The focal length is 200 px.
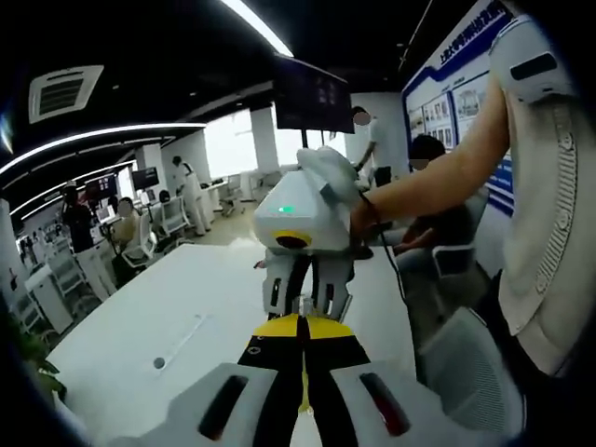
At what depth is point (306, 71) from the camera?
720mm

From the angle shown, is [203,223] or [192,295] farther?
[203,223]

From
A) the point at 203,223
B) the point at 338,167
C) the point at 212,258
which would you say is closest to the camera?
the point at 338,167

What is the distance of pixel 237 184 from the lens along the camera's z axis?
4.804 m

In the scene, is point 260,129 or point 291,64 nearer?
point 291,64

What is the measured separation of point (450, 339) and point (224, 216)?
4.810 m

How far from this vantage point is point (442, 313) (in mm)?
958

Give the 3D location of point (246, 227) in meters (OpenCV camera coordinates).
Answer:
(-1.043, 0.078, 3.600)

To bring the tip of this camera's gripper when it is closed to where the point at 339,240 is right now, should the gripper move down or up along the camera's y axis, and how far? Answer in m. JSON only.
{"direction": "up", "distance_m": 0.037}

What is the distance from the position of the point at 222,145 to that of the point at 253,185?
1639 mm

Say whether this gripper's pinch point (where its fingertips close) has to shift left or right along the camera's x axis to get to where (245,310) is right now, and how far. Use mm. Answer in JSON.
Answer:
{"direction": "left", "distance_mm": 169}

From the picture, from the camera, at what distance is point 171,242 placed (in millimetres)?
2849

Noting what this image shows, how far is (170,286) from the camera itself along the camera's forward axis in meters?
0.671

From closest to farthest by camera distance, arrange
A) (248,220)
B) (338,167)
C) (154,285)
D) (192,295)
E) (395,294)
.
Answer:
(338,167) < (395,294) < (192,295) < (154,285) < (248,220)

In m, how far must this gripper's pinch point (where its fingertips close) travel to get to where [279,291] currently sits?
0.062

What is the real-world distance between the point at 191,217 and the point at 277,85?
3.317m

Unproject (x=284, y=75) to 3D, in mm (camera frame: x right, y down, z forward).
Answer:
(-72, -606, 642)

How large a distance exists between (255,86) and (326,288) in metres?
4.588

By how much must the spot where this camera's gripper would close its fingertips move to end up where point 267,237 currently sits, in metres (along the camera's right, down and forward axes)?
(-0.024, -0.039, 0.025)

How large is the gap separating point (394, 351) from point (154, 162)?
7300 millimetres

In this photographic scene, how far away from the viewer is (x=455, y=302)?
37.99 inches

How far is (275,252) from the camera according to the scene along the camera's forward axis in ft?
0.613

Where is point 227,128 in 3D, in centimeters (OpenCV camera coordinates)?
(-212.9, -271.0, 491.2)

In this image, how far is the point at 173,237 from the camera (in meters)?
2.909

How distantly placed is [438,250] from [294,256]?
109.2 centimetres

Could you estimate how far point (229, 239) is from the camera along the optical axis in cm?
315.0

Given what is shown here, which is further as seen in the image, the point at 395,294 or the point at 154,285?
the point at 154,285
